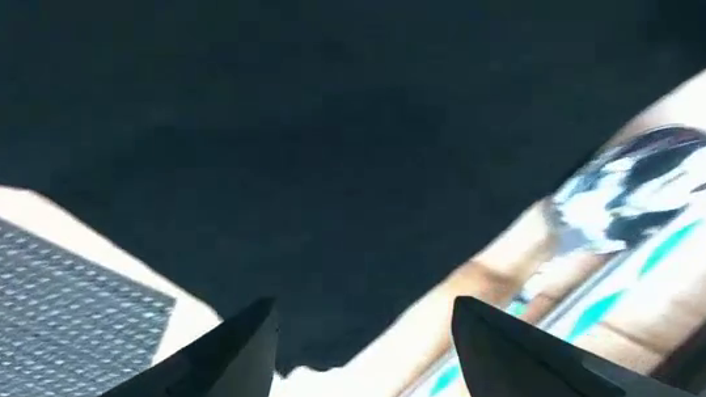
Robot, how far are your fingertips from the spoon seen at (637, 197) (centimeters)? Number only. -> 11
